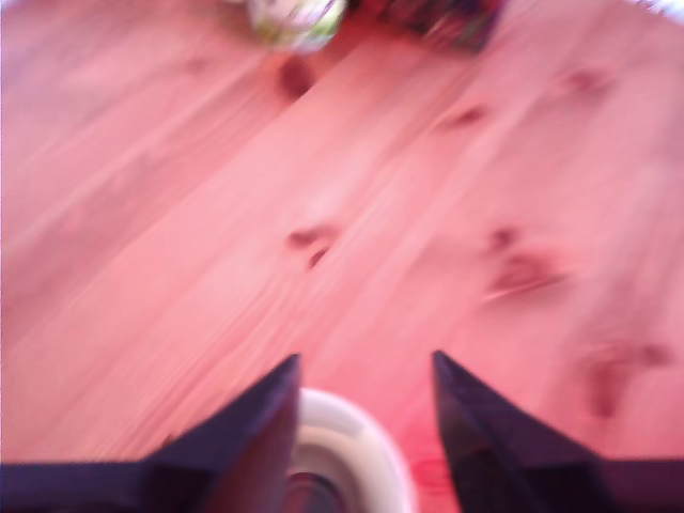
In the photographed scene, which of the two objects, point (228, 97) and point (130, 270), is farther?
point (228, 97)

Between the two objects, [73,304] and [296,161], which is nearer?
[73,304]

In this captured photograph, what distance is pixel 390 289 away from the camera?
0.925 ft

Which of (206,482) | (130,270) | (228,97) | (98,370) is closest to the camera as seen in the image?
(206,482)

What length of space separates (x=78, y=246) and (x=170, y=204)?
5.5 cm

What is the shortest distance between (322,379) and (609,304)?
0.179m

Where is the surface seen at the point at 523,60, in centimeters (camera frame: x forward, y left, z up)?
(39.4, -14.5, 16.3)

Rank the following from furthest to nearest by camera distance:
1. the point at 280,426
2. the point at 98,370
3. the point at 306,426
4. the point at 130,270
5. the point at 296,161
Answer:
the point at 296,161
the point at 130,270
the point at 98,370
the point at 306,426
the point at 280,426

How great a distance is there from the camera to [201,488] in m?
0.068

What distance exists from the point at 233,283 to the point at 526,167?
0.707ft

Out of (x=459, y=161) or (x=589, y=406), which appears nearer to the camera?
(x=589, y=406)

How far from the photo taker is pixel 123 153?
12.24 inches

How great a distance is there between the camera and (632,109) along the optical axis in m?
0.377

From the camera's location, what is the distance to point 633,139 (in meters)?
0.361

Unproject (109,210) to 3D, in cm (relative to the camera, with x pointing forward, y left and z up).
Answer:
(29.0, 14.1, 3.0)

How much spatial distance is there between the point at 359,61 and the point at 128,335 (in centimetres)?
26.1

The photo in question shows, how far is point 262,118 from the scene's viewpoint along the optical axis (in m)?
0.337

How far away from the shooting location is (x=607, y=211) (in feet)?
1.068

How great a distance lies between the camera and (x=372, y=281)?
0.929 feet

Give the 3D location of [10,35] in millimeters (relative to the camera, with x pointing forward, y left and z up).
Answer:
(354, 247, 166)

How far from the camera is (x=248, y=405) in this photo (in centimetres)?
9.8

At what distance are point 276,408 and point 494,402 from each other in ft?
0.145

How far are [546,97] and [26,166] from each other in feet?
1.204
